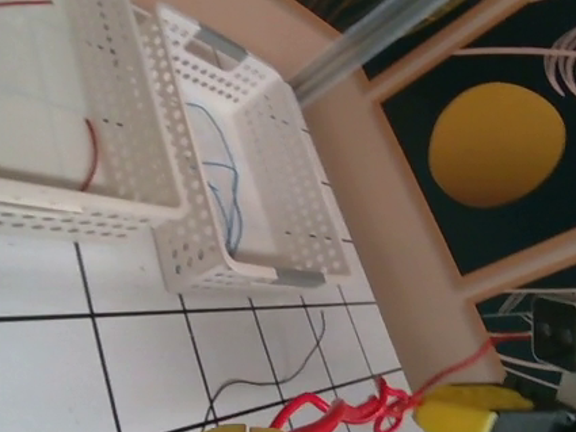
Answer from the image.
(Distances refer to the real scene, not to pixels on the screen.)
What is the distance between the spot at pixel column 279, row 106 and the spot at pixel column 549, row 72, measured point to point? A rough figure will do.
375 millimetres
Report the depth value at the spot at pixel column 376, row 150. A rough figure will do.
895 millimetres
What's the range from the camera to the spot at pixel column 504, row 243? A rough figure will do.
775 millimetres
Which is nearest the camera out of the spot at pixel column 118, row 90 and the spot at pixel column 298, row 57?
the spot at pixel column 118, row 90
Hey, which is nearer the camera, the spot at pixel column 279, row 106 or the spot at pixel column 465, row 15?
the spot at pixel column 279, row 106
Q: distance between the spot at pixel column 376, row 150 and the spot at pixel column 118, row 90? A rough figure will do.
510 millimetres
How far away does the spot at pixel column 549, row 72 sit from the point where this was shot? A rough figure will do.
770 millimetres
